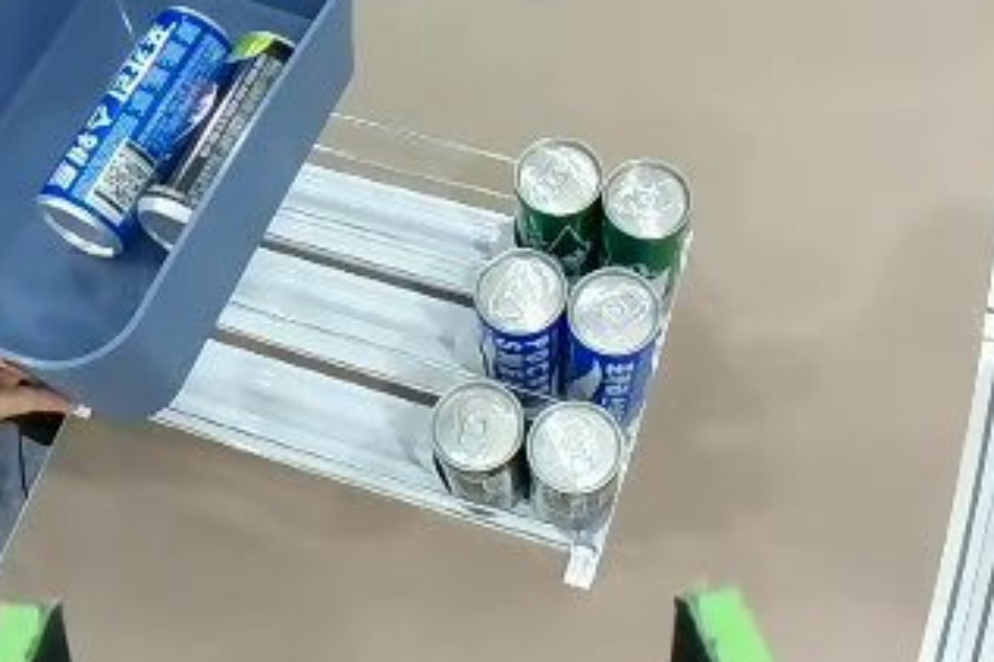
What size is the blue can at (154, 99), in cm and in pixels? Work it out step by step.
Real size ≈ 13.7 cm
Edge pixels: (70, 242), (204, 16)
Size in pixels = √((204 − 70)² + (242 − 16)²) = 263 px
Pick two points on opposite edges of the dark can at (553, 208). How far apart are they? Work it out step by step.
Real size ≈ 4.5 cm
Edge pixels: (518, 208), (597, 208)
Size in pixels = 597 − 518 = 79 px
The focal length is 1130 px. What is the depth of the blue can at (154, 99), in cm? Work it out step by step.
Distance from the camera = focal length × real size ÷ size in pixels = 1130 × 13.7 ÷ 263 = 58.9 cm
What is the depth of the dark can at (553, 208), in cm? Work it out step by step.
Distance from the camera = focal length × real size ÷ size in pixels = 1130 × 4.5 ÷ 79 = 64.4 cm
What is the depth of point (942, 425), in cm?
68.7
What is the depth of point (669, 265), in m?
0.653
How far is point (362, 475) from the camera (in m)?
0.723
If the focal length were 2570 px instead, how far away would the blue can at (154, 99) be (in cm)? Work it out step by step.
Distance from the camera = focal length × real size ÷ size in pixels = 2570 × 13.7 ÷ 263 = 133.9 cm
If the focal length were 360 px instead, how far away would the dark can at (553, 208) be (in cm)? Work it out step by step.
Distance from the camera = focal length × real size ÷ size in pixels = 360 × 4.5 ÷ 79 = 20.5 cm
